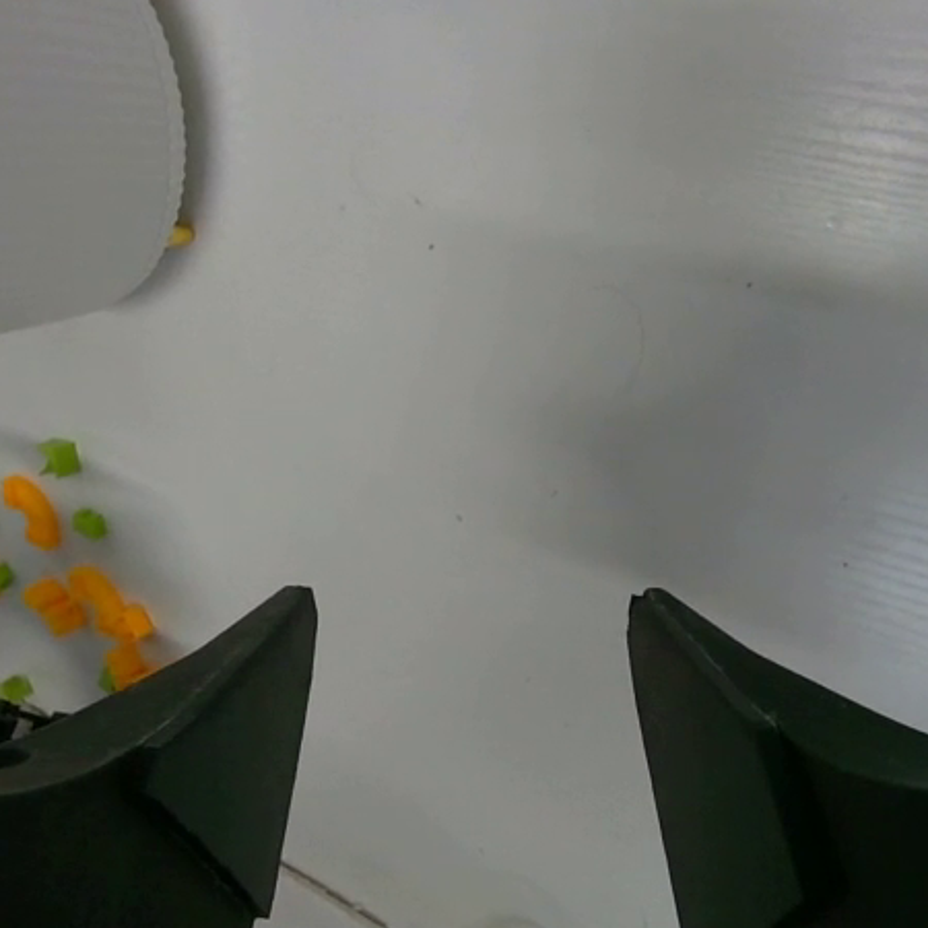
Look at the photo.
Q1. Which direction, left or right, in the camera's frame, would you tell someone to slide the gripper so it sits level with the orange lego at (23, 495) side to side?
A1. left

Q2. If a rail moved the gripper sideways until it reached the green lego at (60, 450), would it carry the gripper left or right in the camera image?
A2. left

